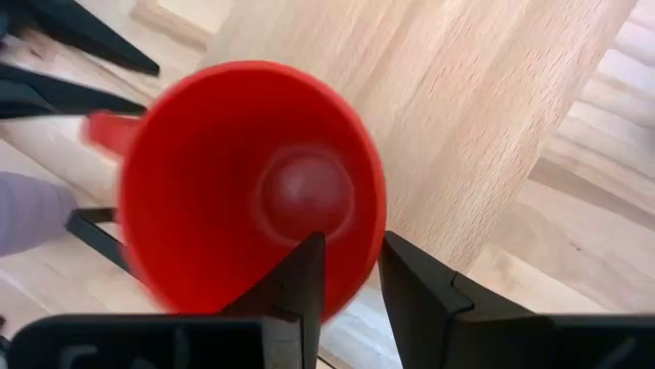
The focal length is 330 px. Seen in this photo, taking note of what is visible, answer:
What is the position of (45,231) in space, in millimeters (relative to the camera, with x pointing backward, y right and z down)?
(-347, -294, 46)

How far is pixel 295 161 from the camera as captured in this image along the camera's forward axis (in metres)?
0.170

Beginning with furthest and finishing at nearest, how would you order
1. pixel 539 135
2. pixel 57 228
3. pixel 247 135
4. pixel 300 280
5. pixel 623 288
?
1. pixel 57 228
2. pixel 623 288
3. pixel 539 135
4. pixel 247 135
5. pixel 300 280

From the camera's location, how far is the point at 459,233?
178mm

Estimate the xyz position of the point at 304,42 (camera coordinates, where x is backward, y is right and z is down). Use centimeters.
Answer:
(-19.5, -1.2, -8.5)

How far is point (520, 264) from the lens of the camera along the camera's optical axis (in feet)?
1.012

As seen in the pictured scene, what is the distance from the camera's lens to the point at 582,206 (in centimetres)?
30.2

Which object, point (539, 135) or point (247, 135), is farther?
point (539, 135)

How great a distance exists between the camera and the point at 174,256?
120 mm

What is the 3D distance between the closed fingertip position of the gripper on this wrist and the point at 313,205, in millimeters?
64

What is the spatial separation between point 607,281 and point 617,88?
0.175m

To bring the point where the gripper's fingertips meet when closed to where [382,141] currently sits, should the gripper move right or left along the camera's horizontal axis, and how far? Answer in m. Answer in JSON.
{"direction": "right", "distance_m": 0.022}

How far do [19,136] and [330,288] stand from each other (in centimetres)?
47.6

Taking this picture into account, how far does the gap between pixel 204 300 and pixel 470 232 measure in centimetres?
13.6

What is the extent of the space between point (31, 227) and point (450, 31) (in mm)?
410

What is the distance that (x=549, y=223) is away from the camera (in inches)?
12.03

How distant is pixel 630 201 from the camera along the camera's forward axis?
29.5cm

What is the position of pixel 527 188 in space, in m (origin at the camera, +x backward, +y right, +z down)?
(-0.309, 0.190, 0.001)

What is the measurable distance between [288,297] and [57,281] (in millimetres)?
448

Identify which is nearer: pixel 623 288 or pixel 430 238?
pixel 430 238

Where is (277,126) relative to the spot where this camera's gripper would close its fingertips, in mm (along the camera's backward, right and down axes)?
(-35, -31, -45)

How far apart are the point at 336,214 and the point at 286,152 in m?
0.040

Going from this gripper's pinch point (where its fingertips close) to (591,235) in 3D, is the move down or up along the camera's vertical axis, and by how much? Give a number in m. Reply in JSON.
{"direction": "down", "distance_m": 0.025}

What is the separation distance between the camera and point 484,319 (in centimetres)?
5.2

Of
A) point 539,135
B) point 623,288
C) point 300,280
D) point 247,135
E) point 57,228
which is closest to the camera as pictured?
point 300,280

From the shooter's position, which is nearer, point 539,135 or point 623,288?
point 539,135

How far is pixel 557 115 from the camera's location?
17.3 centimetres
